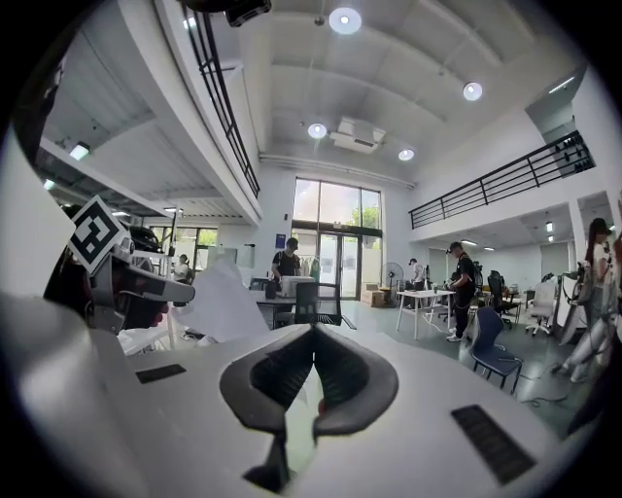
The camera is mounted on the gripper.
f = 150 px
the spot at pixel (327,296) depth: 1.64 m.
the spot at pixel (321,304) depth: 1.58 m.
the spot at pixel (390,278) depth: 5.09 m.
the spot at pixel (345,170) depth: 5.57 m.
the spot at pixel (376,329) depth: 2.85 m.
